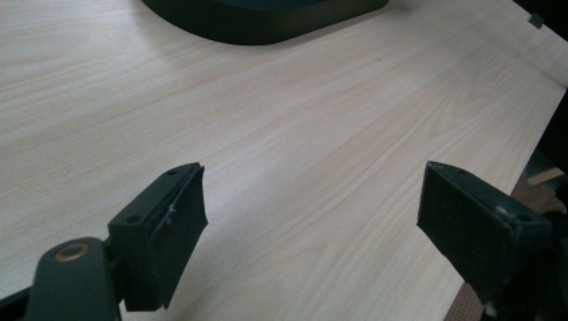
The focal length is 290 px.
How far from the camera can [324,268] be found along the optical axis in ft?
0.49

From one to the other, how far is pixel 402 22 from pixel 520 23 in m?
0.25

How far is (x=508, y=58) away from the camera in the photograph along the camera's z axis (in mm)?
347

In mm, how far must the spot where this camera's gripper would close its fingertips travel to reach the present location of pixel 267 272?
56

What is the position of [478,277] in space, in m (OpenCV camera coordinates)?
(0.045, 0.027, 0.067)

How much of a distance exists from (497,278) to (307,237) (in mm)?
100

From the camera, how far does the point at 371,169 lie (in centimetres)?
19.1

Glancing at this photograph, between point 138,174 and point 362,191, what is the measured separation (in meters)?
0.13

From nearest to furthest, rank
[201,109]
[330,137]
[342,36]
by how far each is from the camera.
[201,109], [330,137], [342,36]

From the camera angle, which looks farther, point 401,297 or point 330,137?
point 330,137

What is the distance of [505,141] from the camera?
25.6cm

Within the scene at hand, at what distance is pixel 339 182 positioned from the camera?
178 millimetres

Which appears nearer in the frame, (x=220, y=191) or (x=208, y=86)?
(x=220, y=191)

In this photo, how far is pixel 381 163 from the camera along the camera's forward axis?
0.646 ft

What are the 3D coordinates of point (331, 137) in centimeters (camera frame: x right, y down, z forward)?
(3.2, -1.6, 19.5)

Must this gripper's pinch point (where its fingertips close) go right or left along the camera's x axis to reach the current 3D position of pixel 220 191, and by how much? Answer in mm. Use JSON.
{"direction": "left", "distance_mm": 43}

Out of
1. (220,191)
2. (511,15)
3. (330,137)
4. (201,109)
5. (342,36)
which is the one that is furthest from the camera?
(511,15)

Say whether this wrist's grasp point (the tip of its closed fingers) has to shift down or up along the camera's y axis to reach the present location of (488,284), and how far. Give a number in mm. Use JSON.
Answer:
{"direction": "down", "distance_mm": 20}

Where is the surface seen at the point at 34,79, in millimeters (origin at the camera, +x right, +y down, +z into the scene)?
(-130, -42, 150)

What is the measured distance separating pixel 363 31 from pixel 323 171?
6.65 inches

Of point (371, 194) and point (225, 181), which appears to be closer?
point (225, 181)

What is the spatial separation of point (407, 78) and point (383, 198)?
132 millimetres

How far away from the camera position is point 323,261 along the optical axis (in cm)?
15.0

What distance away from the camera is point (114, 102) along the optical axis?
0.16 meters

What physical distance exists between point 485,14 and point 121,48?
460mm

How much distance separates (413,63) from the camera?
0.900 feet

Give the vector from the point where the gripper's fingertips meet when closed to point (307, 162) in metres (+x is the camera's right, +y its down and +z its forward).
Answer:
(0.005, -0.006, 0.065)
